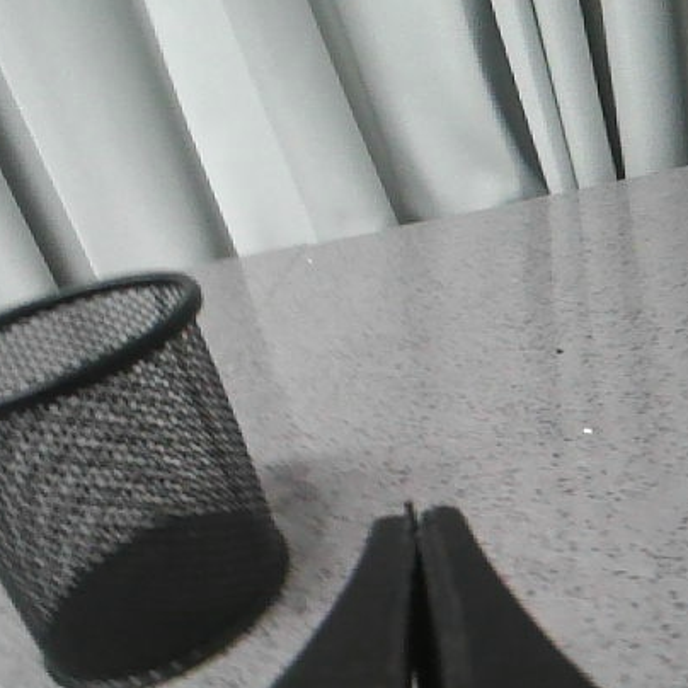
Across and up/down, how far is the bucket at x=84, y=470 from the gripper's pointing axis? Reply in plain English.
Shift 8.7 centimetres left and 3.6 centimetres down.
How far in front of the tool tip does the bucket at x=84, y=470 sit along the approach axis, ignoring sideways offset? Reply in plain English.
Around 9.7 centimetres to go.
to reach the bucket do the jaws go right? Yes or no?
No
